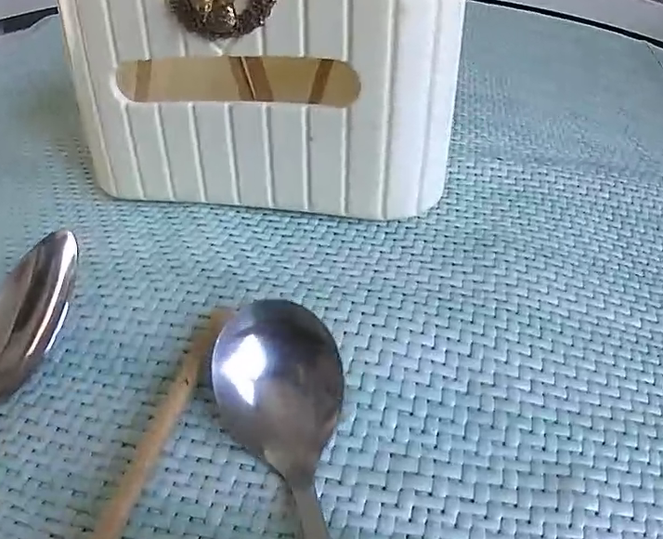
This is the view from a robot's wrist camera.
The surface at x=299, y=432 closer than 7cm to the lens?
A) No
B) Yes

A

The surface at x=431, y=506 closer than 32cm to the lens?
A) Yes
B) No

A

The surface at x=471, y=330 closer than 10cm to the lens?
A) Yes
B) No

B

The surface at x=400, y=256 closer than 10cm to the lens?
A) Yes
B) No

B

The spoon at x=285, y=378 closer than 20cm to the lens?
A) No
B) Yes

B

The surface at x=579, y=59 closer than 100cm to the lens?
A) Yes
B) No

A

